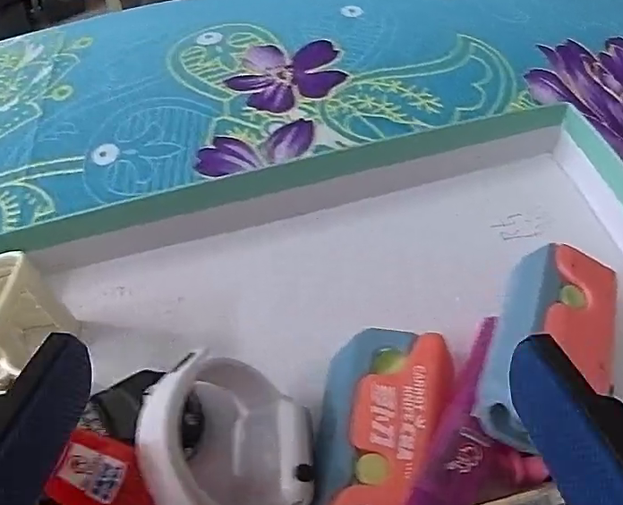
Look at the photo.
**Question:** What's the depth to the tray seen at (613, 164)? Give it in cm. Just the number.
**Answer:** 21.3

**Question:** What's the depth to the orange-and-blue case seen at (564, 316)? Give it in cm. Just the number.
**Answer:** 15.5

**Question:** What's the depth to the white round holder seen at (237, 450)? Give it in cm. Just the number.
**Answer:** 17.9

